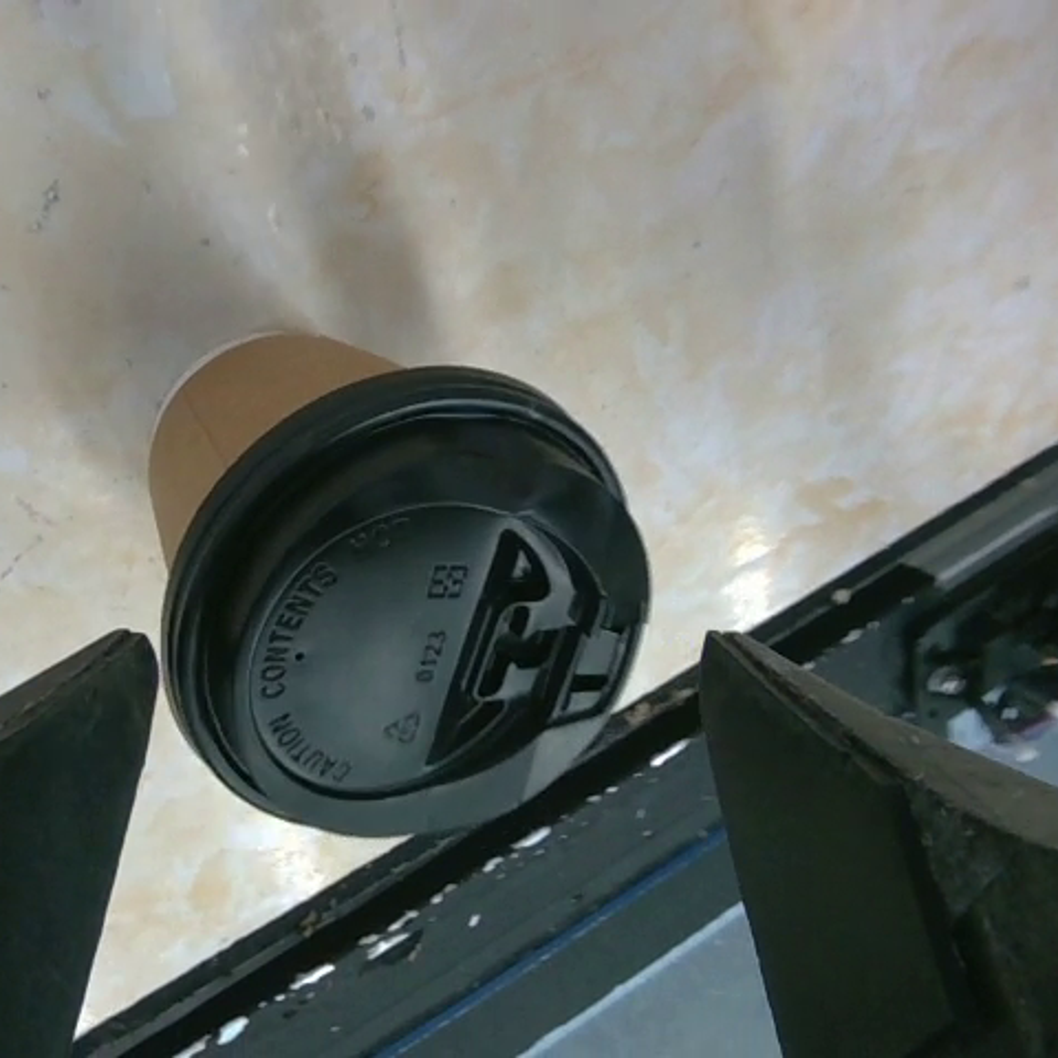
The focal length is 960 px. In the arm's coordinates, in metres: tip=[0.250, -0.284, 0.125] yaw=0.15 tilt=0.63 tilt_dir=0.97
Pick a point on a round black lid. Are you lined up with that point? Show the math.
Round black lid: pixel (411, 578)
Where the gripper would land if lowered vertically: (406, 634)
Error right in the picture ≈ 0.001 m
Error up in the picture ≈ 0.011 m
Picture right, in the arm's axes = (cos(yaw), sin(yaw)) = (cos(0.15), sin(0.15)) = (0.989, 0.149)
Picture up, in the arm's axes = (-sin(yaw), cos(yaw)) = (-0.149, 0.989)
Move = error right · picture right + error up · picture up = 0.001 · (0.989, 0.149) + 0.011 · (-0.149, 0.989) = (-0.001, 0.011) m
Goal = tip + move = (0.250, -0.284) + (-0.001, 0.011) = (0.249, -0.273) m
Length of the move = √((-0.001)² + 0.011²) = 0.011 m
Lined up (within 0.02 m)? 0.011 < 0.02, so yes
